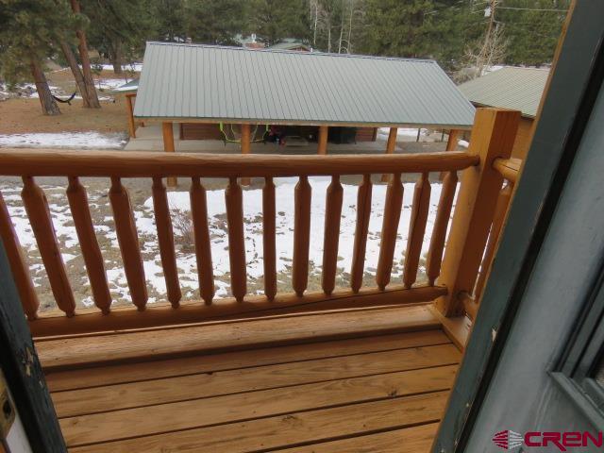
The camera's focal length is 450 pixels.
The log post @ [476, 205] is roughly 0.18 meters across.
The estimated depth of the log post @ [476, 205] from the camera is 2.14 meters.
